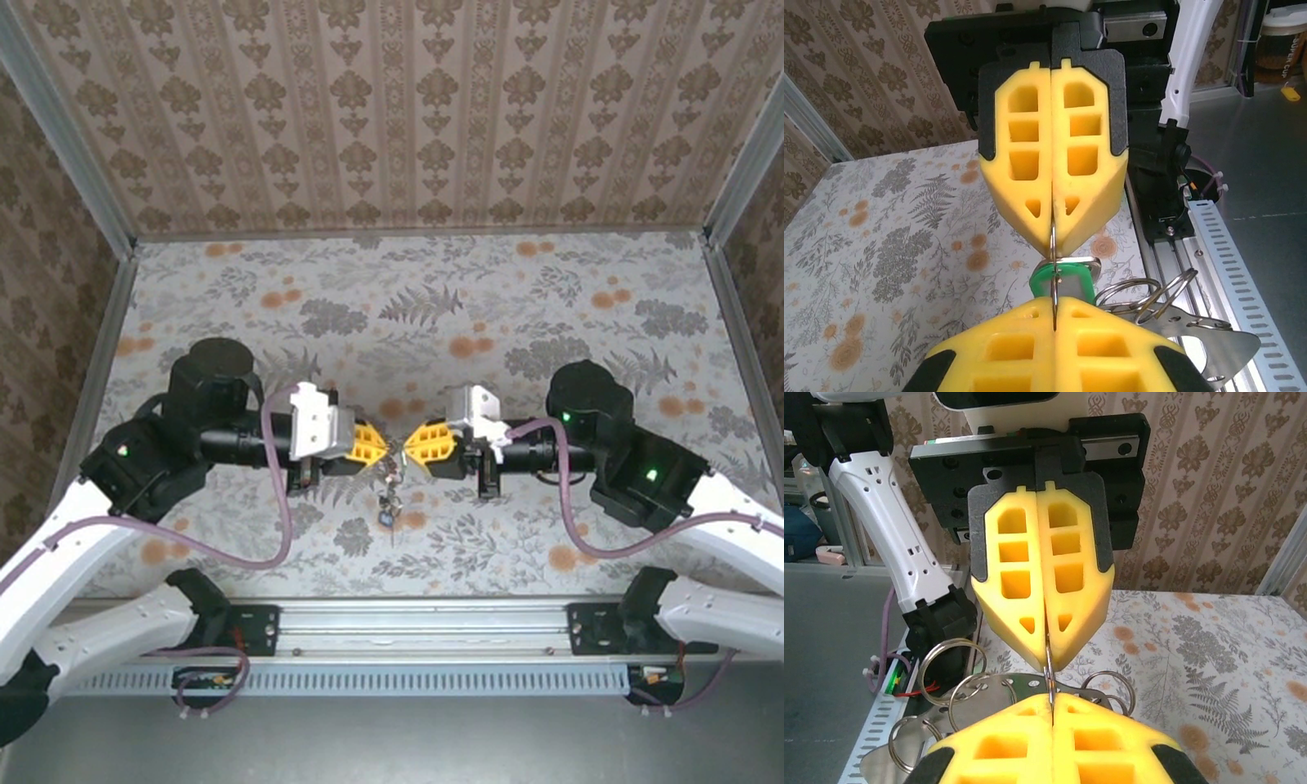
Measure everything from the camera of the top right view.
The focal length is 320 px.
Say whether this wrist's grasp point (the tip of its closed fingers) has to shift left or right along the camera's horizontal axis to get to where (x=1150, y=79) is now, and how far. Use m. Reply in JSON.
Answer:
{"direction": "right", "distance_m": 0.045}

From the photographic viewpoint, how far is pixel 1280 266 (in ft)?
1.37

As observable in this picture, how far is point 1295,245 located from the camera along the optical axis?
0.43 meters

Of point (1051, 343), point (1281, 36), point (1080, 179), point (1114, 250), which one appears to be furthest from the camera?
point (1281, 36)

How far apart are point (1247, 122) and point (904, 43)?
72.1 cm

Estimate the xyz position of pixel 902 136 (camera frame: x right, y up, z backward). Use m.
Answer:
(-0.387, 0.158, -0.837)

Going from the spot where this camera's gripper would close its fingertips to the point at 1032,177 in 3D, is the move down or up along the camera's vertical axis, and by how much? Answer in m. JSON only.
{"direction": "up", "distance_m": 0.041}

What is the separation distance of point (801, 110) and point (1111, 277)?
32.16 inches

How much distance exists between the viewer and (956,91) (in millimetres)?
147

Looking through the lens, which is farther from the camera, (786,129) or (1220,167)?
(786,129)

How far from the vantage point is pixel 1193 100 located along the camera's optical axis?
0.71 metres

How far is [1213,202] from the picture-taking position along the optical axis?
0.51 metres

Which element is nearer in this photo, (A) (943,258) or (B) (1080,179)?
(B) (1080,179)

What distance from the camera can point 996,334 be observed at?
7.1 cm

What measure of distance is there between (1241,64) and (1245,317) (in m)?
0.53

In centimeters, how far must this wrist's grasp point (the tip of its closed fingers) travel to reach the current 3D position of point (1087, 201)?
3.5

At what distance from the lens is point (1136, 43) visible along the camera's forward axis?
13.6 centimetres

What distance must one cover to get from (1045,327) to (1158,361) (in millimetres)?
25

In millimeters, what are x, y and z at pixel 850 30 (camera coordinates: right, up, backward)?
(-406, 341, -646)

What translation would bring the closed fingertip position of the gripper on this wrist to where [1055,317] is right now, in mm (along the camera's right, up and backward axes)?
(0, 5, 17)

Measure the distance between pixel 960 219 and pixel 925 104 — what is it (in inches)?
13.70

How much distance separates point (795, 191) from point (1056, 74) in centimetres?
87.2

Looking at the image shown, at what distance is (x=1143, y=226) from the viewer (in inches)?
19.60

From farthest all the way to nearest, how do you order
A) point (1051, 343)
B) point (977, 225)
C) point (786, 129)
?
point (786, 129) → point (977, 225) → point (1051, 343)

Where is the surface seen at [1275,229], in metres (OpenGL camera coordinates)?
(0.329, -0.048, -0.456)

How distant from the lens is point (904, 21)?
63.5 cm
